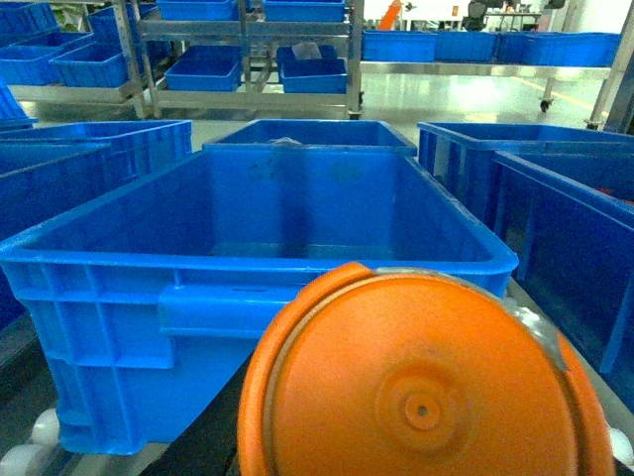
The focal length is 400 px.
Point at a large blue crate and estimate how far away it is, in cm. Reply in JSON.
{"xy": [153, 287], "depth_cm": 23.8}
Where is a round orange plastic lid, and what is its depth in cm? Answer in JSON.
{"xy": [397, 372], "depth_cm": 7.1}
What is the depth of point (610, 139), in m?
0.80
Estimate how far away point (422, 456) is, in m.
0.06
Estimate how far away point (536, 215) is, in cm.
51.3
